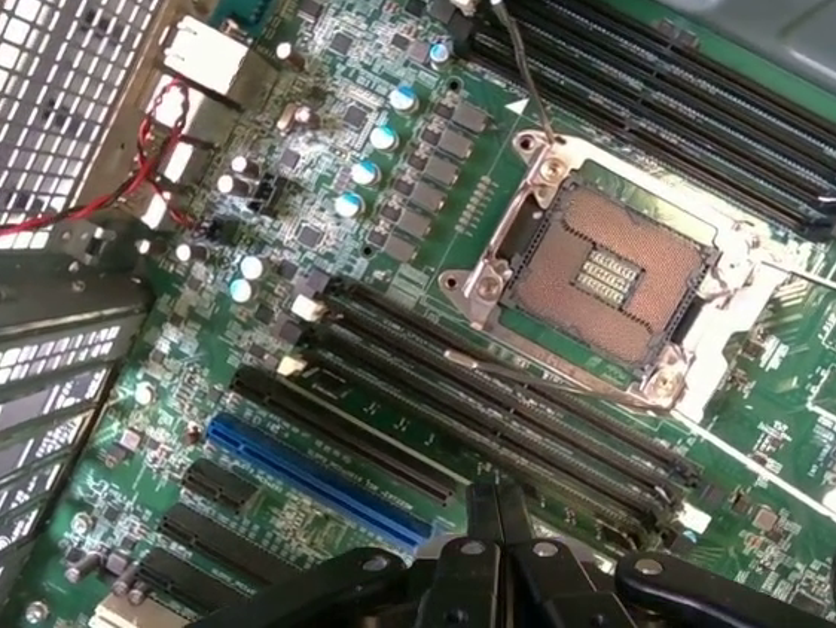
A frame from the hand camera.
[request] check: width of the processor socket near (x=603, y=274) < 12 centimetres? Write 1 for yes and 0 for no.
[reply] 1
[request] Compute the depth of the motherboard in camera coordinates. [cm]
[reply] 20.7 centimetres.
